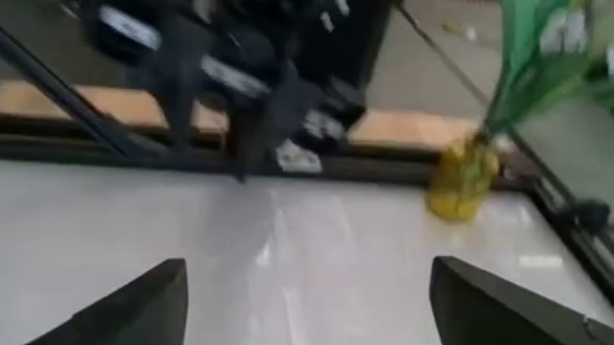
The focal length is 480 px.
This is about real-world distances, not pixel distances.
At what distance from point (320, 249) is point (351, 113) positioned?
205 millimetres

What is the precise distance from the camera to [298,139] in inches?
13.29

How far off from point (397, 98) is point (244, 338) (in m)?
2.562

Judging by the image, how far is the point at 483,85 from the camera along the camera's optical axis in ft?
10.427

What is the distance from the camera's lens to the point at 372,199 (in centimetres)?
57.8

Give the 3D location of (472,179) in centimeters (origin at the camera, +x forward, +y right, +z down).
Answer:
(54.7, 17.9, 0.9)

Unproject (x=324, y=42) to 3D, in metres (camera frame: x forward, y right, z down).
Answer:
(0.309, 0.010, -0.081)

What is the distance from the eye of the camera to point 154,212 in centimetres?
48.9

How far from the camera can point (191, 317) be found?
39.4cm

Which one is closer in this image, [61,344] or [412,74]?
[61,344]

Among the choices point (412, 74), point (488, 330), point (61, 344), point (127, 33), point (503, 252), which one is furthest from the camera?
point (412, 74)

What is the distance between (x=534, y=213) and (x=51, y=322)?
0.551m

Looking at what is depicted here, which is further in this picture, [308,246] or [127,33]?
[308,246]

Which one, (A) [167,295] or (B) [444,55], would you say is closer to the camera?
(A) [167,295]

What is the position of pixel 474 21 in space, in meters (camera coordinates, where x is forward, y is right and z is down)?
(4.198, 1.359, -1.233)

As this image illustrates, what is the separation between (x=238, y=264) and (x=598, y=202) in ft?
1.418

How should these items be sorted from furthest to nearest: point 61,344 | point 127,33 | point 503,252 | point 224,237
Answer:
point 503,252 > point 224,237 > point 127,33 > point 61,344

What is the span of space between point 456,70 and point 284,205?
9.931 ft

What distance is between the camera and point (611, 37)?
39.7 centimetres

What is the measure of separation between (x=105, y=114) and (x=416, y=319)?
1.254ft

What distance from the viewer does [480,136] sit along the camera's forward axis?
20.79 inches

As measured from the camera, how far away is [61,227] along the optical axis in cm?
44.7

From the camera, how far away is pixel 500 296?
0.085m
